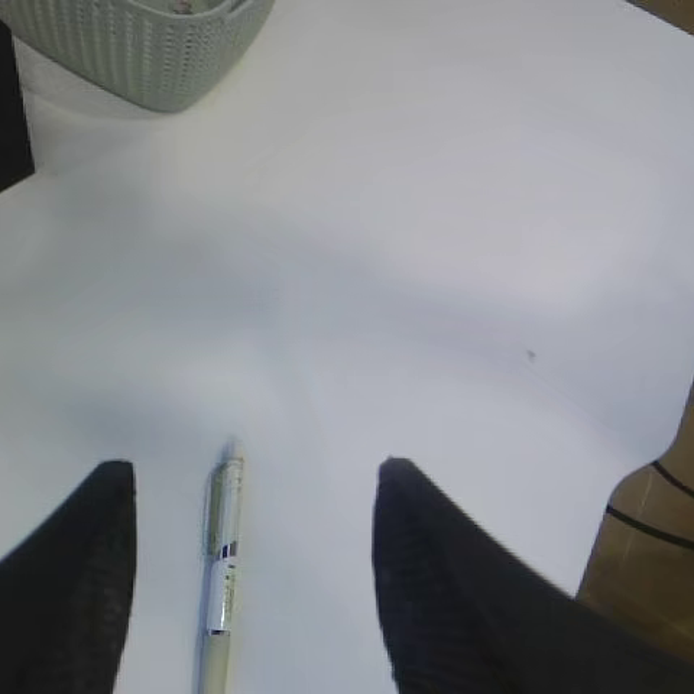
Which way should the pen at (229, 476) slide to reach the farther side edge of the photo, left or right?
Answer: right
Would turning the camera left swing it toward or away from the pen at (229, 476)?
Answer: toward
